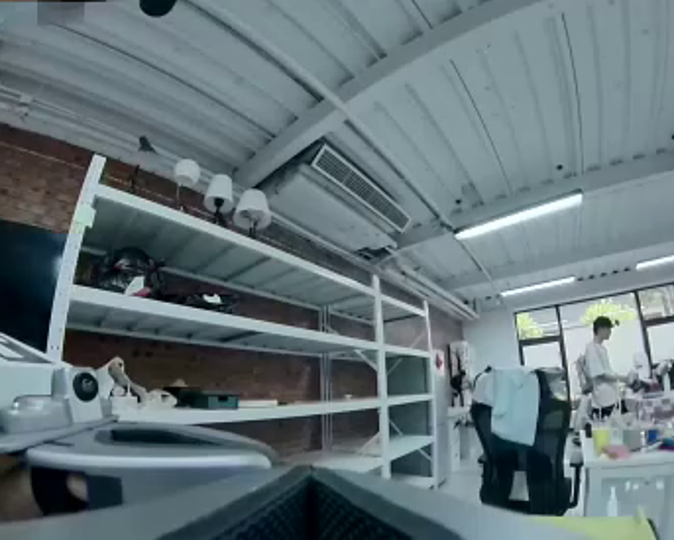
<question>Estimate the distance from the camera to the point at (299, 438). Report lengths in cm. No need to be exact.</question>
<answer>207</answer>
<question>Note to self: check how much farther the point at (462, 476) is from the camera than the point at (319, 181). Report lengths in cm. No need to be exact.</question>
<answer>56</answer>
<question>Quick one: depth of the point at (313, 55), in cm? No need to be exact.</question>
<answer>161</answer>
